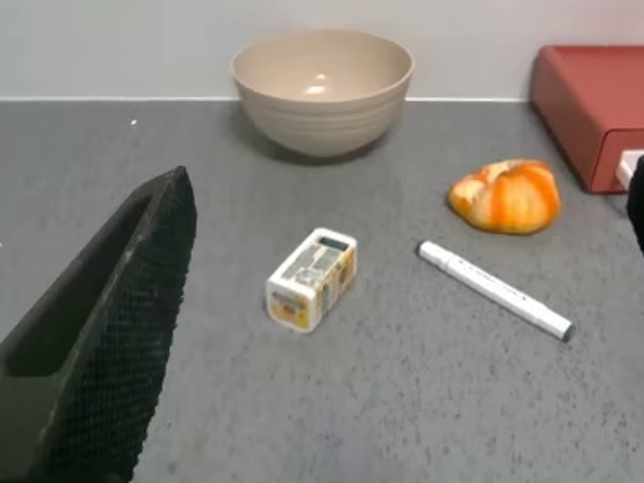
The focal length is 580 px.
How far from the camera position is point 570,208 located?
0.571 metres

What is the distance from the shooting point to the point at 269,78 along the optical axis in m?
0.684

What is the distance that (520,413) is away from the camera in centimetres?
39.9

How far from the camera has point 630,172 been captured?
0.546 m

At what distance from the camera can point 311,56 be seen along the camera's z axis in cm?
70.5

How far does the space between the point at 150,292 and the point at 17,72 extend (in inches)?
31.68

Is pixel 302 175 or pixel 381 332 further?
pixel 302 175

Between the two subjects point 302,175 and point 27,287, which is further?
point 302,175

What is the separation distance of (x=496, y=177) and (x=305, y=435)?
330mm

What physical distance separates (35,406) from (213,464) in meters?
0.335

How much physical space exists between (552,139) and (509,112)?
3.14 inches

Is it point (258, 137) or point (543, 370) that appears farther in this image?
point (258, 137)

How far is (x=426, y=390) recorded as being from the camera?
41.8cm

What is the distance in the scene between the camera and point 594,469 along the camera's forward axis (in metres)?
0.366

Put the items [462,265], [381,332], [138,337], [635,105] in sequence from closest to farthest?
1. [138,337]
2. [381,332]
3. [462,265]
4. [635,105]

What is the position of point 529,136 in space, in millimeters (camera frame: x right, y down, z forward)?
(252, -128, 683)

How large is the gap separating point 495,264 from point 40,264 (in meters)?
0.404

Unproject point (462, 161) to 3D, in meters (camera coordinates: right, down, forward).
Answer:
(0.159, -0.091, 0.643)

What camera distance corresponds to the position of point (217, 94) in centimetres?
77.8

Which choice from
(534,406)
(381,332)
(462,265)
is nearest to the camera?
(534,406)

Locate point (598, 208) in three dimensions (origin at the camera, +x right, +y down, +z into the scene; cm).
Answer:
(28.0, -3.4, 57.0)

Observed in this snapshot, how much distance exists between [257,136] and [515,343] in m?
0.398

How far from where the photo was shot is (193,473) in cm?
37.9
